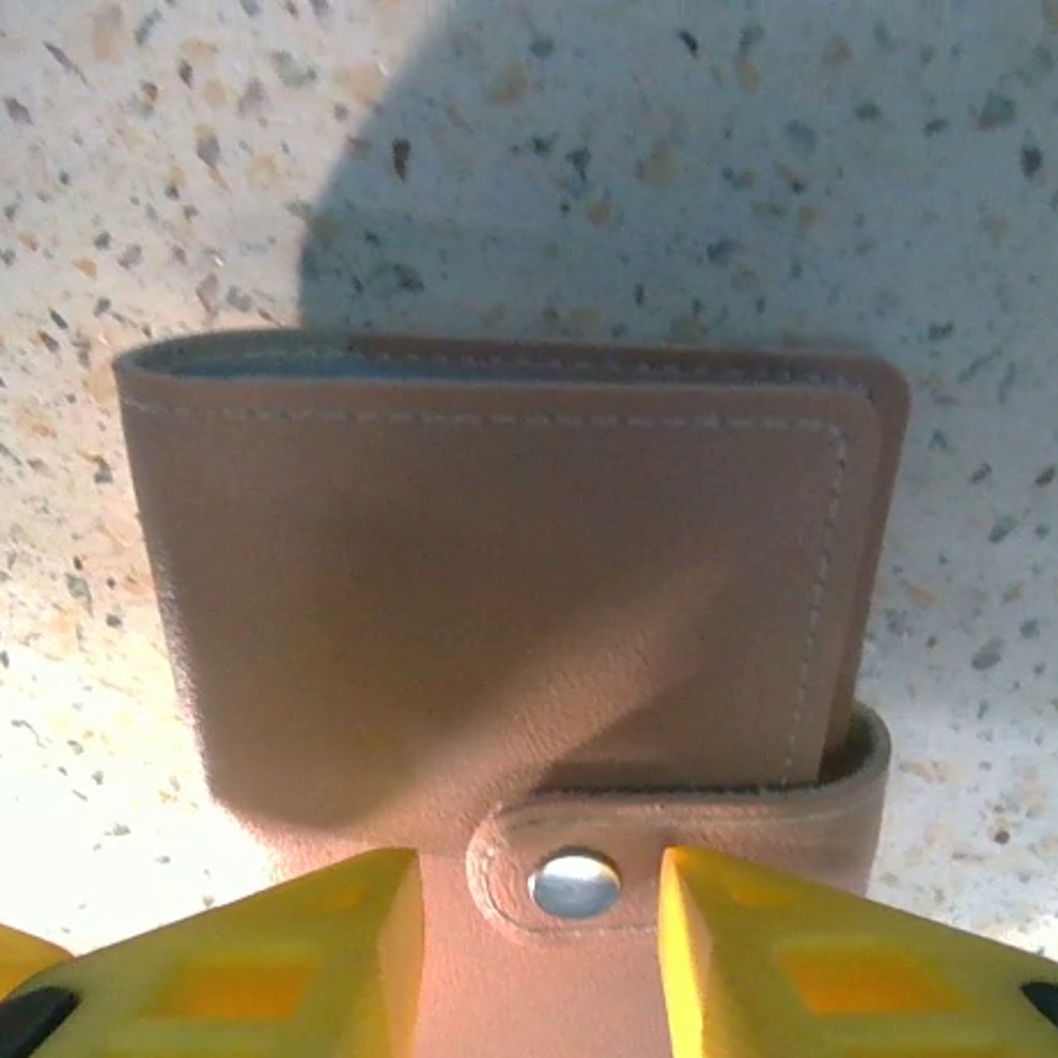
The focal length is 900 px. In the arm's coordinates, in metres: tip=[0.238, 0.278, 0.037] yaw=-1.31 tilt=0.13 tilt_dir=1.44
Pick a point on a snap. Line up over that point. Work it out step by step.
Snap: at (579, 884)
Spot straight below the gripper: (546, 852)
Offset right in the picture ≈ 0.004 m
Offset up in the picture ≈ -0.004 m
Picture right, in the arm's axes = (cos(yaw), sin(yaw)) = (cos(-1.31), sin(-1.31)) = (0.258, -0.966)
Picture up, in the arm's axes = (-sin(yaw), cos(yaw)) = (0.966, 0.258)
Move = offset right · picture right + offset up · picture up = 0.004 · (0.258, -0.966) + (-0.004) · (0.966, 0.258) = (-0.003, -0.005) m
Goal = tip + move = (0.238, 0.278) + (-0.003, -0.005) = (0.235, 0.273) m
Length of the move = √((-0.003)² + (-0.005)²) = 0.006 m
Lined up before the move (within 0.02 m)? 0.006 < 0.02, so yes
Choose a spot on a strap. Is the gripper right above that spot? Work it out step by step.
Strap: at (774, 804)
Spot straight below the gripper: (546, 852)
Offset right in the picture ≈ 0.025 m
Offset up in the picture ≈ 0.007 m
Picture right, in the arm's axes = (cos(yaw), sin(yaw)) = (cos(-1.31), sin(-1.31)) = (0.258, -0.966)
Picture up, in the arm's axes = (-sin(yaw), cos(yaw)) = (0.966, 0.258)
Move = offset right · picture right + offset up · picture up = 0.025 · (0.258, -0.966) + 0.007 · (0.966, 0.258) = (0.013, -0.022) m
Goal = tip + move = (0.238, 0.278) + (0.013, -0.022) = (0.251, 0.256) m
Length of the move = √(0.013² + (-0.022)²) = 0.026 m
Lined up (within 0.02 m)? 0.026 ≥ 0.02, so no
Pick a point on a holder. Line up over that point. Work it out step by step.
Holder: at (501, 574)
Spot straight below the gripper: (546, 852)
Offset right in the picture ≈ -0.005 m
Offset up in the picture ≈ 0.032 m
Picture right, in the arm's axes = (cos(yaw), sin(yaw)) = (cos(-1.31), sin(-1.31)) = (0.258, -0.966)
Picture up, in the arm's axes = (-sin(yaw), cos(yaw)) = (0.966, 0.258)
Move = offset right · picture right + offset up · picture up = -0.005 · (0.258, -0.966) + 0.032 · (0.966, 0.258) = (0.030, 0.013) m
Goal = tip + move = (0.238, 0.278) + (0.030, 0.013) = (0.268, 0.291) m
Length of the move = √(0.030² + 0.013²) = 0.033 m
Lined up before the move (within 0.02 m)? 0.033 ≥ 0.02, so no
